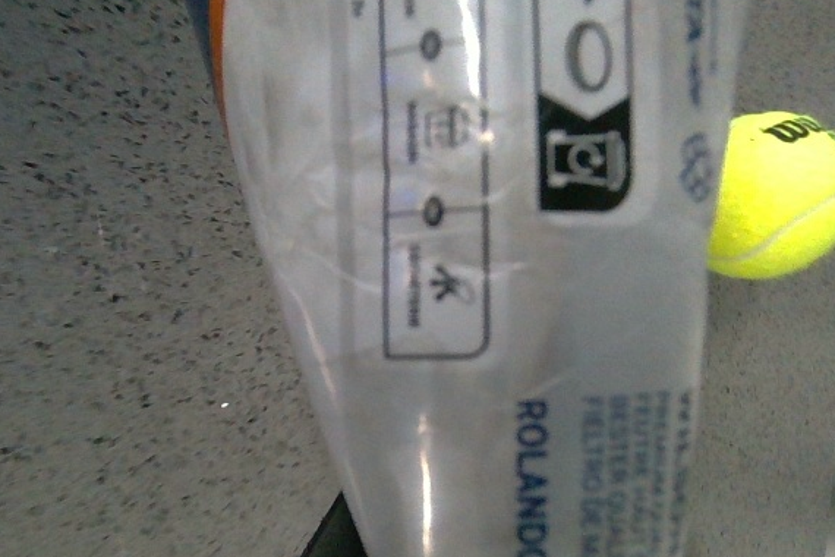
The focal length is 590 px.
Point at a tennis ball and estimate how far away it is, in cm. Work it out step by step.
Position in the image: (777, 223)
Edges: (774, 112), (774, 276)
Apparent span = 276 - 112 = 164 px
Real span ≈ 6.7 cm
Distance from the camera = focal length * real span / apparent span = 590 * 6.7 / 164 = 24.1 cm
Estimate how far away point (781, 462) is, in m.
0.34
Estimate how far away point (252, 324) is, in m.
0.18
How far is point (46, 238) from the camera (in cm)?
15.5
